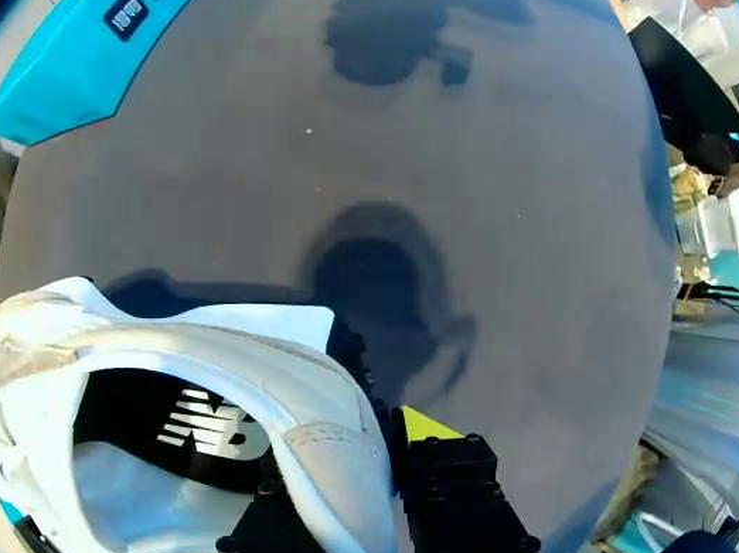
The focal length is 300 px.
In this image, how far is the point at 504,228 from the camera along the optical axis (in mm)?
201

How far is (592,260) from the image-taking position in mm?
202

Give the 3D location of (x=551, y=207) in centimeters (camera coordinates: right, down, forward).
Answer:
(14.4, -5.7, 20.3)

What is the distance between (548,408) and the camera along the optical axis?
0.645ft

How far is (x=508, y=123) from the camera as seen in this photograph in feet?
0.671

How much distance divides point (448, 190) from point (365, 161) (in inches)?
2.40

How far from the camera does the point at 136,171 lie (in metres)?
0.196

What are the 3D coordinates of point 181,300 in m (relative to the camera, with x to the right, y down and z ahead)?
(-0.141, 0.016, 0.193)

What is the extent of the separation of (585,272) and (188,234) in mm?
316

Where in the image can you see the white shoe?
(183,372)

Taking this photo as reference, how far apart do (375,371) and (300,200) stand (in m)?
0.128

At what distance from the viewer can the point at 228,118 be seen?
0.655 ft

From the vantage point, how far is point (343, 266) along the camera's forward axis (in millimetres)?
197

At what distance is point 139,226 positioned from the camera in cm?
19.5

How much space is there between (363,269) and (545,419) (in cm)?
19.3
